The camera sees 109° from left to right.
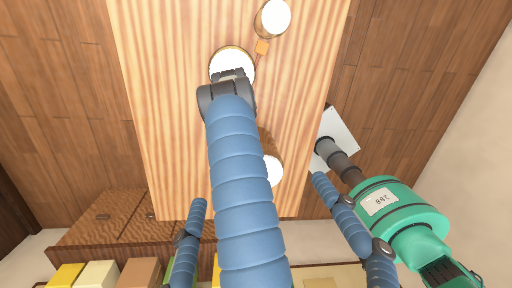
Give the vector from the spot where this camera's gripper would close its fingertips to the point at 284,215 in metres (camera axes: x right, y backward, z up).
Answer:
(0.203, -1.123, -0.484)

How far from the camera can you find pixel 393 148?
2119 millimetres

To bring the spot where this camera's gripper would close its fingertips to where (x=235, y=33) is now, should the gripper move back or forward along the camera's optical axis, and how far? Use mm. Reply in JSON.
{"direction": "forward", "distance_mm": 593}

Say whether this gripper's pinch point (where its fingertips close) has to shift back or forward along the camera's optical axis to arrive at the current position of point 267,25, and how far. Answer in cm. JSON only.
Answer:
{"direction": "forward", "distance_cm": 42.1}

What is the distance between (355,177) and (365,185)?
0.20 meters

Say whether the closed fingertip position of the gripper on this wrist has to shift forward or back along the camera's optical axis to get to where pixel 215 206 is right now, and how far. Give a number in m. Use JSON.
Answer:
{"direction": "back", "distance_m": 0.131}

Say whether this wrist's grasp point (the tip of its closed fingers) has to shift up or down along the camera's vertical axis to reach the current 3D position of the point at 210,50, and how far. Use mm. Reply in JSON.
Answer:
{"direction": "up", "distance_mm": 413}

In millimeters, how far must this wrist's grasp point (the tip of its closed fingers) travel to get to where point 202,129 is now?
820

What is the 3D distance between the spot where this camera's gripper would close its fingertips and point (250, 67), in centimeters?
47.2

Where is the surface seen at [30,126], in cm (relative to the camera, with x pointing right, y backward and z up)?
(-193.7, -159.4, 15.0)

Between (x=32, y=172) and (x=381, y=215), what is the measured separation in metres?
2.88

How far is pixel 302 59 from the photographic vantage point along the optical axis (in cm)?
84.3

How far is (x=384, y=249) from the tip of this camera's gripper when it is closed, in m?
0.12

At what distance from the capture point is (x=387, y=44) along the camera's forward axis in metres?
1.60

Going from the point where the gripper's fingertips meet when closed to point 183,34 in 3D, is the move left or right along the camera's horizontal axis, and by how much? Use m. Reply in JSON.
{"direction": "left", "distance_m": 0.290}

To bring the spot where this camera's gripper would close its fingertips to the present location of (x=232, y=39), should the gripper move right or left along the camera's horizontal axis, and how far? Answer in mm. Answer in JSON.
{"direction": "left", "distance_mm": 95}

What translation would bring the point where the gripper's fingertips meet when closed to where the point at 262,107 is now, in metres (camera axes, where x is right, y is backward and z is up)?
(0.036, -0.750, 0.198)

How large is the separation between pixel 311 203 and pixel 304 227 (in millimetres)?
331

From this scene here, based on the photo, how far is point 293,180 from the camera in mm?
1162

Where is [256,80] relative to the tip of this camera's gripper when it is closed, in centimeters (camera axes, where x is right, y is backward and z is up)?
(0.6, -68.8, 31.1)
